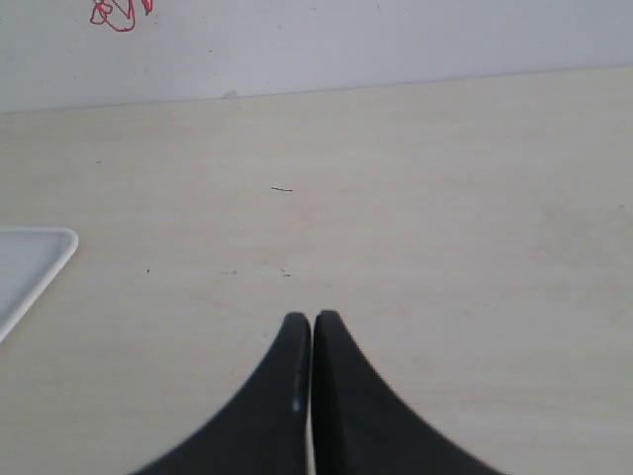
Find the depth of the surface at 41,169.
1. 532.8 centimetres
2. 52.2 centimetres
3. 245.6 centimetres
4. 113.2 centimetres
2. 52.2 centimetres
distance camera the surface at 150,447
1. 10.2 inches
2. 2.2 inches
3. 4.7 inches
1. 10.2 inches
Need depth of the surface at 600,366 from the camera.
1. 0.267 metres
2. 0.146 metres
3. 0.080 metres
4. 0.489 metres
1. 0.267 metres
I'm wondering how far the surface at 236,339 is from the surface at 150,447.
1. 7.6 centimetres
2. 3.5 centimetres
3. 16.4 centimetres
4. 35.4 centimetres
1. 7.6 centimetres
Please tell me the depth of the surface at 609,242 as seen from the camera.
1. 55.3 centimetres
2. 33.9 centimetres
2. 33.9 centimetres
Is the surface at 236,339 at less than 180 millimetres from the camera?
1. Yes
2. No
2. No
